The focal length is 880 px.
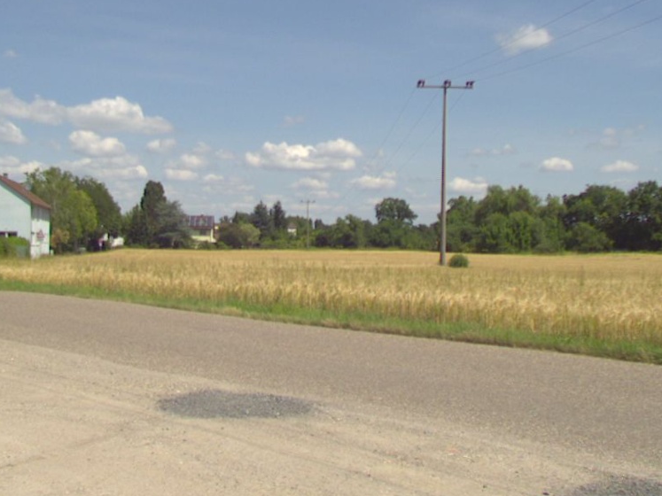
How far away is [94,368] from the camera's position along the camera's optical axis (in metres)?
9.97

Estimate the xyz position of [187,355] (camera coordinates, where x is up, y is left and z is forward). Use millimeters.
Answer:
(-1307, 1800, 10879)

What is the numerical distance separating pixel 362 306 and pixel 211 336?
425 cm

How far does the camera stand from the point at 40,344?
11.9m

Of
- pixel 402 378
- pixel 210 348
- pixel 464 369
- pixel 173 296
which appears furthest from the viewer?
pixel 173 296

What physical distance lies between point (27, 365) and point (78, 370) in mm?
880

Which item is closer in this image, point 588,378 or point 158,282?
point 588,378

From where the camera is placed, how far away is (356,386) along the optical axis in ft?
28.8

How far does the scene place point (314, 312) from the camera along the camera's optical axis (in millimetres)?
16888

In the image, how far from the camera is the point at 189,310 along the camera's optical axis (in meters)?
18.0

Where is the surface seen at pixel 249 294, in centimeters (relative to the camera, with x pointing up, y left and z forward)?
(-97, 178, 1883)

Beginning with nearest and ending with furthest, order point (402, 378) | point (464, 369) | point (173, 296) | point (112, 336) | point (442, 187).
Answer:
point (402, 378)
point (464, 369)
point (112, 336)
point (173, 296)
point (442, 187)

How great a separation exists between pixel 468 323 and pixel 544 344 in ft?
4.82

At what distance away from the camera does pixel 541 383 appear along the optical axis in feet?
29.5

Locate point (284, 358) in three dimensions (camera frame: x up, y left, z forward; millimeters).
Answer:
(-1283, 567, 10581)

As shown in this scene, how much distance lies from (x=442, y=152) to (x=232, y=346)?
168 feet

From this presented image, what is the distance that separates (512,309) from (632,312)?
6.13 feet

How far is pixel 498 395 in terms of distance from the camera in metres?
8.34

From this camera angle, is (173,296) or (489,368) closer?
(489,368)

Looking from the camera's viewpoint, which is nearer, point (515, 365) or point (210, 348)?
point (515, 365)

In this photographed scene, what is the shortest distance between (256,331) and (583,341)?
470 cm

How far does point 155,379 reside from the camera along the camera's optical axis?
9.14m

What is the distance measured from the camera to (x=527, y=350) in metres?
12.1
